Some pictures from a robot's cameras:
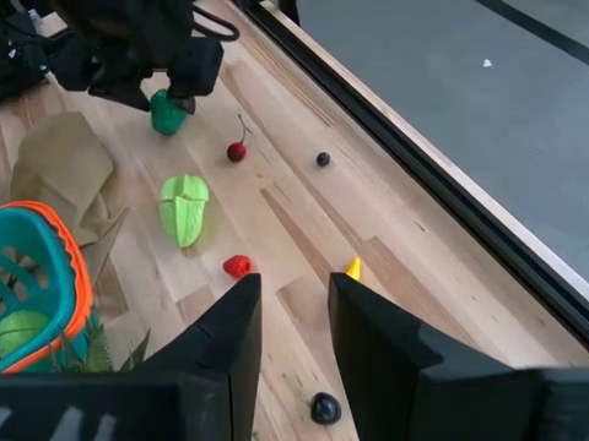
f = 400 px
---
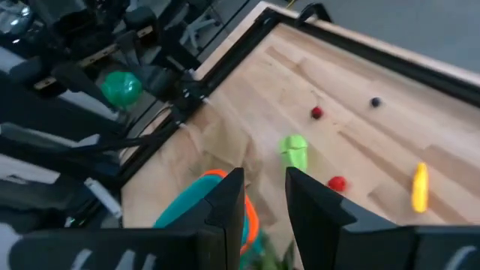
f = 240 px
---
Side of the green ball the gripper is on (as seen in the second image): right
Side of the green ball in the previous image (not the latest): left.
